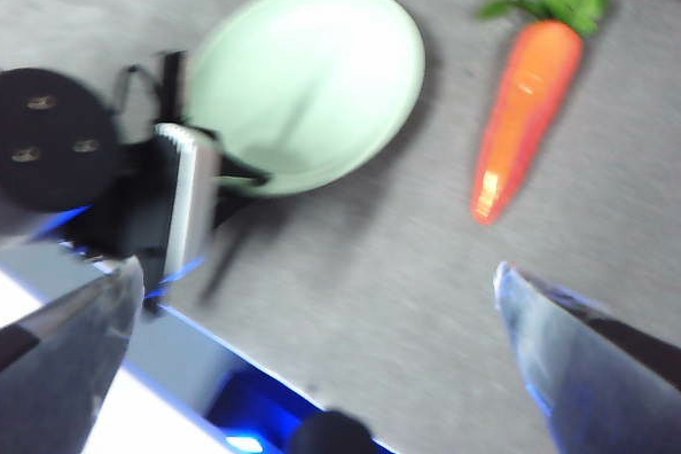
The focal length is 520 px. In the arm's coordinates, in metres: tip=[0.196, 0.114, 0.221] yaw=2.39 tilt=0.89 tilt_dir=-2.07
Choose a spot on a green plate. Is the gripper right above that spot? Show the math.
Green plate: pixel (307, 80)
Going straight down, the gripper lands at: (423, 375)
Offset right in the picture ≈ -0.076 m
Offset up in the picture ≈ 0.234 m
Picture right, in the arm's axes = (cos(yaw), sin(yaw)) = (cos(2.39), sin(2.39)) = (-0.731, 0.683)
Picture up, in the arm's axes = (-sin(yaw), cos(yaw)) = (-0.683, -0.731)
Move = offset right × picture right + offset up × picture up = -0.076 × (-0.731, 0.683) + 0.234 × (-0.683, -0.731) = (-0.104, -0.223) m
Target = tip + move = (0.196, 0.114) + (-0.104, -0.223) = (0.092, -0.109) m
Distance to move = √((-0.104)² + (-0.223)²) = 0.246 m
Lined up (within 0.02 m)? 0.246 ≥ 0.02, so no
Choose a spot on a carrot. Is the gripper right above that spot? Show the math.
Carrot: pixel (545, 61)
Going straight down, the gripper lands at: (423, 375)
Offset right in the picture ≈ 0.098 m
Offset up in the picture ≈ 0.183 m
Picture right, in the arm's axes = (cos(yaw), sin(yaw)) = (cos(2.39), sin(2.39)) = (-0.731, 0.683)
Picture up, in the arm's axes = (-sin(yaw), cos(yaw)) = (-0.683, -0.731)
Move = offset right × picture right + offset up × picture up = 0.098 × (-0.731, 0.683) + 0.183 × (-0.683, -0.731) = (-0.197, -0.067) m
Target = tip + move = (0.196, 0.114) + (-0.197, -0.067) = (-0.001, 0.047) m
Distance to move = √((-0.197)² + (-0.067)²) = 0.208 m
Lined up (within 0.02 m)? 0.208 ≥ 0.02, so no
